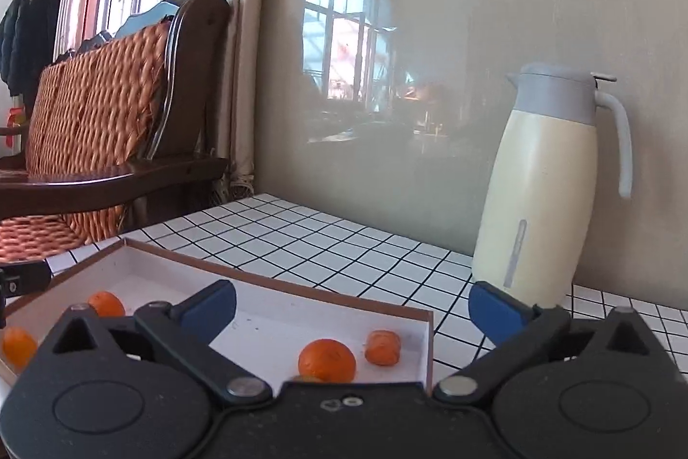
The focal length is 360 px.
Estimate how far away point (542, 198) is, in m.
0.337
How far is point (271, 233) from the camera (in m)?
0.519
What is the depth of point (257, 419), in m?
0.049
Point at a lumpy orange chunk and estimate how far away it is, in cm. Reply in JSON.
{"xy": [383, 347], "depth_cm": 26.9}
